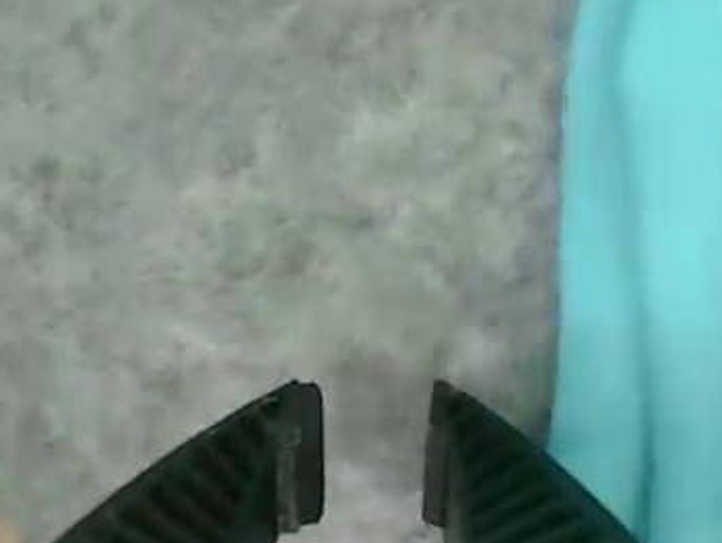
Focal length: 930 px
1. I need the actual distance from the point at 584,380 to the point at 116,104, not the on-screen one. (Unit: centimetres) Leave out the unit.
6.4
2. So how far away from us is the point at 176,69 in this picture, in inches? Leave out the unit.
4.0
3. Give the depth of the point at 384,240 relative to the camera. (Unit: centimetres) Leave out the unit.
11.0
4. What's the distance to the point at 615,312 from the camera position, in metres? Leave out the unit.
0.106
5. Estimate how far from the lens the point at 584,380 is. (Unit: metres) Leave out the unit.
0.112
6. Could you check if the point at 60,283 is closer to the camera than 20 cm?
Yes
